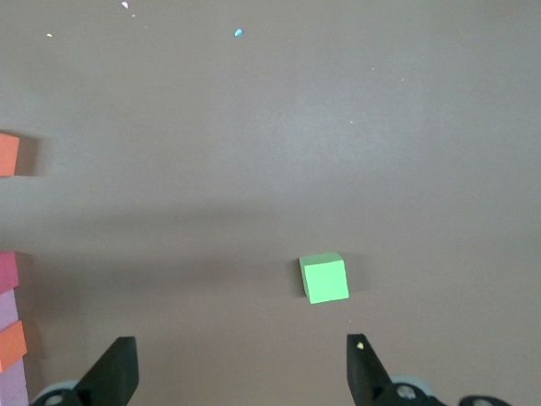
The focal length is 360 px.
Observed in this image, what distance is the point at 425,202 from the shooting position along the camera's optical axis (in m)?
0.579

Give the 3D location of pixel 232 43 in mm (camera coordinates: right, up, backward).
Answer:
(-58, 246, -553)

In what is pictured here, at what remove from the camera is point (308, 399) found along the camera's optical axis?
60.9 centimetres

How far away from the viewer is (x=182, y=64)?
1.822 feet

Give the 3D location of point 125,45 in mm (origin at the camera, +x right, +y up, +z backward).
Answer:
(-224, 244, -552)

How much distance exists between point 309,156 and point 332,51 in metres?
0.165

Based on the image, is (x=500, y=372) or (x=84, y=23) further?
(x=500, y=372)

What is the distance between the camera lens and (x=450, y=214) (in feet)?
1.908

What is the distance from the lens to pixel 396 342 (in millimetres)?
601

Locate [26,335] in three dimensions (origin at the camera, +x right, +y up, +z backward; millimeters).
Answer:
(-417, -227, -593)

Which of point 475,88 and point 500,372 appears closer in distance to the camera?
point 475,88

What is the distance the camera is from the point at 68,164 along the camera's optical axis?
567 mm

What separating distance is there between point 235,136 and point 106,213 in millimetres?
244

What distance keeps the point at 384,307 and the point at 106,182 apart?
502 mm

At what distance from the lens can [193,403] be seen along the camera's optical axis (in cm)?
60.7

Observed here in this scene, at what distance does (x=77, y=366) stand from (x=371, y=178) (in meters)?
0.591

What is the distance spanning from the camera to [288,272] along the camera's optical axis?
58.8cm

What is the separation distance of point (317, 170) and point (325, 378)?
357 millimetres

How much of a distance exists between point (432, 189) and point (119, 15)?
22.16 inches

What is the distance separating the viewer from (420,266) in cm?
58.9

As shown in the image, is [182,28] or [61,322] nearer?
[182,28]
